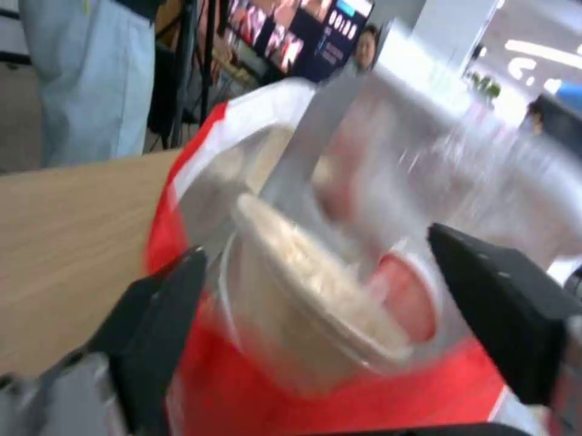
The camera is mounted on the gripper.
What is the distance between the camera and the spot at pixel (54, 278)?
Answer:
approximately 33 cm
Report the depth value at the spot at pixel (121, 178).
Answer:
approximately 48 cm
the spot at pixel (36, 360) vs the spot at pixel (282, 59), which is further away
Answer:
the spot at pixel (282, 59)
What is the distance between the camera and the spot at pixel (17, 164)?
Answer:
approximately 129 cm
